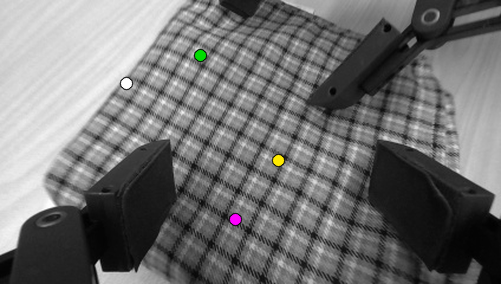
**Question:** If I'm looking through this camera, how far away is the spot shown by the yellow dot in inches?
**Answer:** Estimated at 4.3 inches.

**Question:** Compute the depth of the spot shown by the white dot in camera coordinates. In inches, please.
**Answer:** I'd say 4.8 inches.

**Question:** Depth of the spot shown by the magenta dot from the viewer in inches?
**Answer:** Close to 3.8 inches.

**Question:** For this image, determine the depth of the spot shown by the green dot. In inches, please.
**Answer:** It's 5.0 inches away.

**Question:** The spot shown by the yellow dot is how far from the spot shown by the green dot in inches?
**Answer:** Best guess: 2.6 inches.

